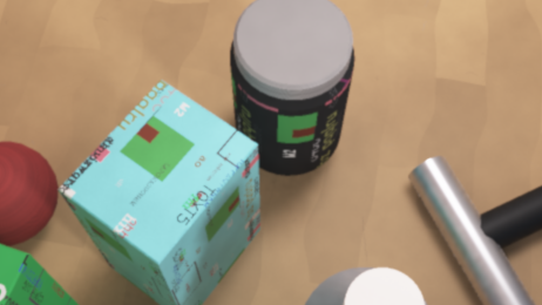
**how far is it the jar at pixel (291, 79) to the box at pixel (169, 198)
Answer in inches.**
Around 3.6in.

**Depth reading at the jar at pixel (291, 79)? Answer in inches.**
Around 15.2in.

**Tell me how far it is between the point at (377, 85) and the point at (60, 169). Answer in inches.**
Around 8.8in.

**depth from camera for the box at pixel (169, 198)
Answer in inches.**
Around 13.6in.

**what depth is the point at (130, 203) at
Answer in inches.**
Around 13.6in.

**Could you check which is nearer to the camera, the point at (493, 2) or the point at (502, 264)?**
The point at (502, 264).

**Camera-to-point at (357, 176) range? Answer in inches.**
Around 19.3in.

